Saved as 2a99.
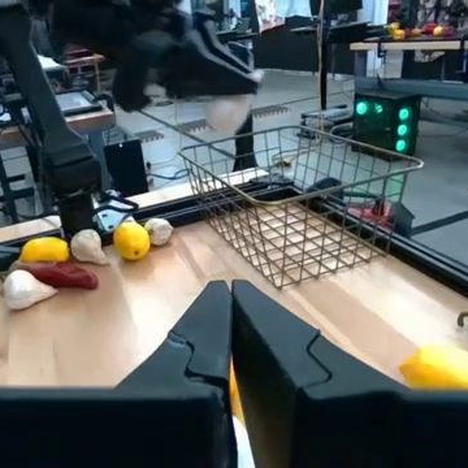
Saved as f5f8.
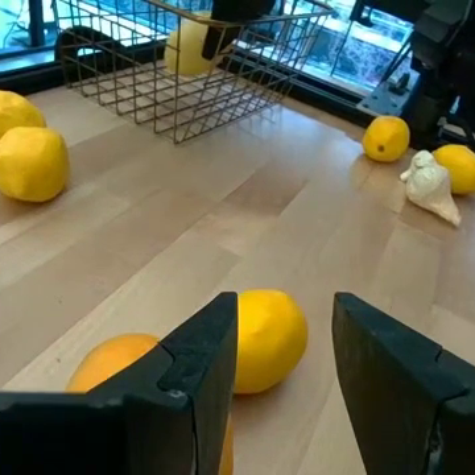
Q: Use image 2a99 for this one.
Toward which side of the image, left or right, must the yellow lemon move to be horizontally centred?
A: right
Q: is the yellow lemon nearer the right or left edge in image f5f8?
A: right
